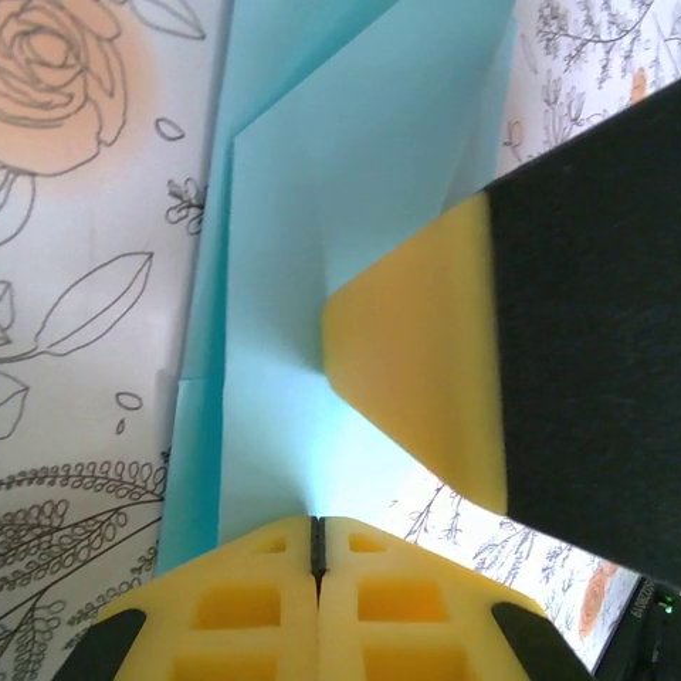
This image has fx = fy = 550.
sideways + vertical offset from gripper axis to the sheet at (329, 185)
right 0.2 cm / up 5.3 cm
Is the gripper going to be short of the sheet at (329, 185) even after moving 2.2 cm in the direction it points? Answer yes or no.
yes
